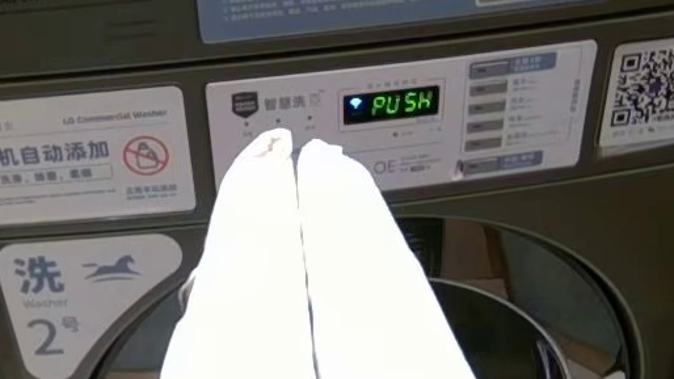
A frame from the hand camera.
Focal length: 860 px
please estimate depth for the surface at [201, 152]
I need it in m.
0.623m
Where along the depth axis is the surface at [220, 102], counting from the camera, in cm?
60.4cm
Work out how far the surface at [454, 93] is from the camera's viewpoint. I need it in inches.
25.1in
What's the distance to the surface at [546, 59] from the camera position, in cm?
64.0cm
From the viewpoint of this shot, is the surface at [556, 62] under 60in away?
yes
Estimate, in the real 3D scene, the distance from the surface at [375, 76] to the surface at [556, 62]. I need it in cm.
13.2cm
